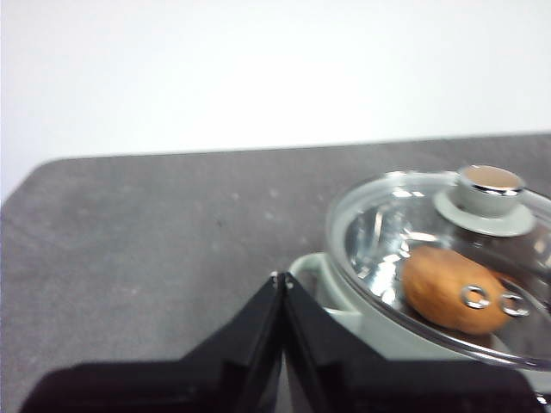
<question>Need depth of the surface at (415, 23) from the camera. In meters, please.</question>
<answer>Close to 0.744 meters.</answer>
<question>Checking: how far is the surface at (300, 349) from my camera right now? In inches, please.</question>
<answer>Looks like 3.5 inches.</answer>
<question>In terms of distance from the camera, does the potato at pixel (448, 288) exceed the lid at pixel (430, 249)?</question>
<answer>no</answer>
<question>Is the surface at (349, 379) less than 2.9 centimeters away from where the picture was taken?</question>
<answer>no</answer>
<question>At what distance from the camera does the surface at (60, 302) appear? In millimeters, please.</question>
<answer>The surface at (60, 302) sits about 435 millimeters away.</answer>
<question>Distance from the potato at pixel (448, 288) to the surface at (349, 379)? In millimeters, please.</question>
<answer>They're about 289 millimeters apart.</answer>
